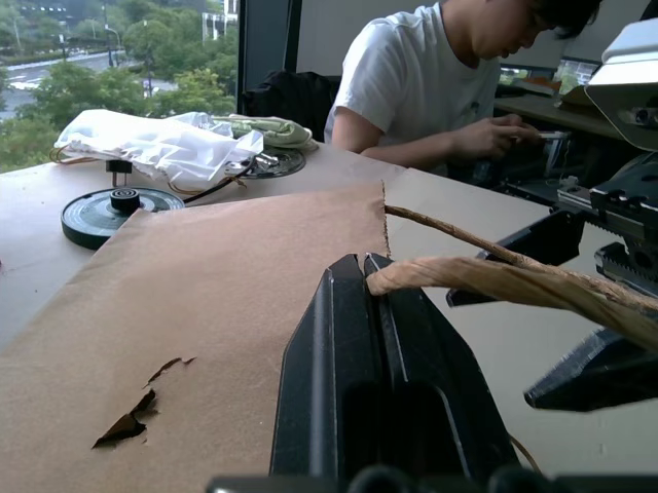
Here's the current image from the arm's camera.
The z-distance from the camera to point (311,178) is 61.9 centimeters.
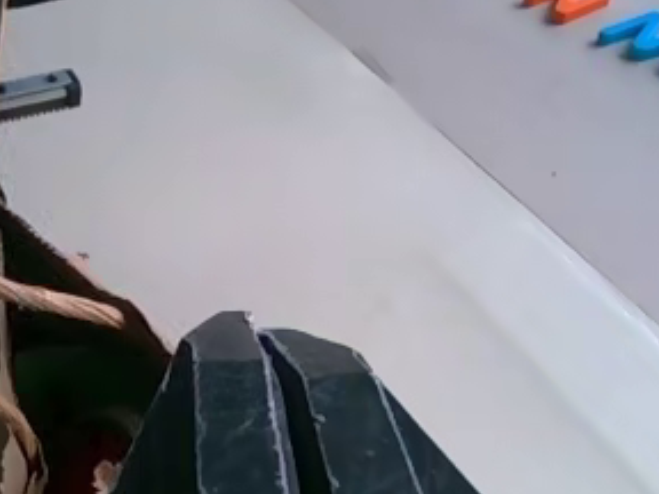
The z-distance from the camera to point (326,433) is 7.1 centimeters.
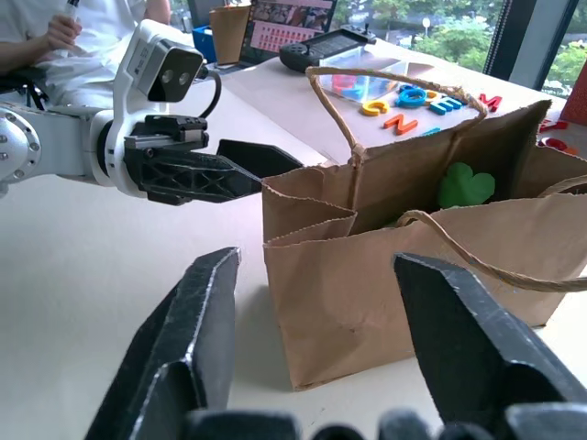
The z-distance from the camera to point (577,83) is 48.7 centimeters.
